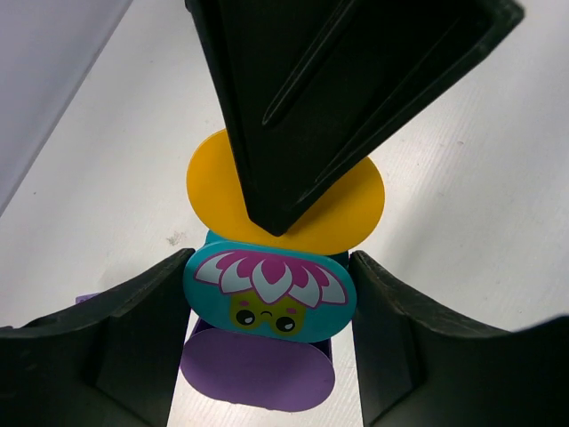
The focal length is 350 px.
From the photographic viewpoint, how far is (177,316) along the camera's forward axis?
0.405 feet

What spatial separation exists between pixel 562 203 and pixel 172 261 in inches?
12.52

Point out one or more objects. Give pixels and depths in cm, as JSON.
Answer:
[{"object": "orange oval plastic brick", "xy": [356, 212], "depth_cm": 11.0}, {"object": "purple oval plastic brick", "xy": [258, 381], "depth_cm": 13.0}]

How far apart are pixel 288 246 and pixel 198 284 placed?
0.03 meters

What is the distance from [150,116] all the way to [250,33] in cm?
39.9

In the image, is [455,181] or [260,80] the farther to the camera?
[455,181]

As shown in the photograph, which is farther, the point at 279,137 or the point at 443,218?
the point at 443,218

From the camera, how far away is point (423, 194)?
31.9 cm

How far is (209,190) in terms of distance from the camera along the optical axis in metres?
0.12

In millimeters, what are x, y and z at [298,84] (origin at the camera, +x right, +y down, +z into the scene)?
(4, -30, 78)

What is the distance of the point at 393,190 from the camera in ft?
1.07

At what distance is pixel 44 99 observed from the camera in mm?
486

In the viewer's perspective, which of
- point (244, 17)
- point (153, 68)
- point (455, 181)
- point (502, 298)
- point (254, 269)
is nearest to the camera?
point (244, 17)

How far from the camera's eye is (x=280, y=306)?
4.65 inches

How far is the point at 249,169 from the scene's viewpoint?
3.82 inches

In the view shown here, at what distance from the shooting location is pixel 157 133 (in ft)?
1.38

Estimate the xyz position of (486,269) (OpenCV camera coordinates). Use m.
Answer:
(0.174, 0.043, 0.291)

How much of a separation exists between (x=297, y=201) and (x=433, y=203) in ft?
0.83
